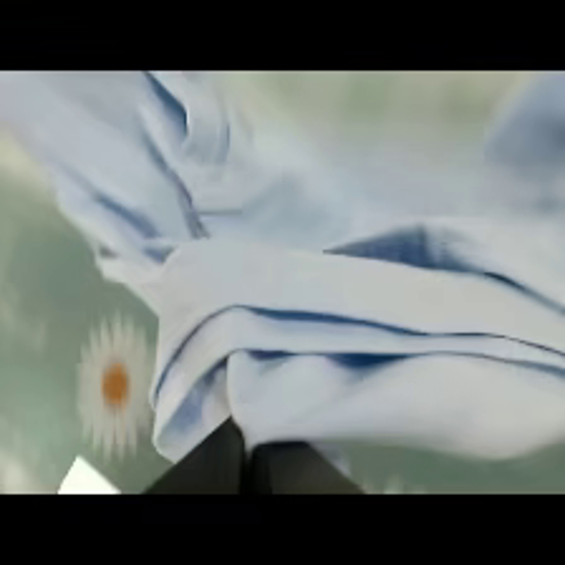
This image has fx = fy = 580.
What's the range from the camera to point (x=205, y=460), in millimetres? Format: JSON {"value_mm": 152}
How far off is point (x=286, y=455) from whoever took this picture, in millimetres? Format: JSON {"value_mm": 155}
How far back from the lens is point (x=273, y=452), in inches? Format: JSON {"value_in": 6.3}
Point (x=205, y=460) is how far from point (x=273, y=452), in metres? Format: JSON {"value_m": 0.020}
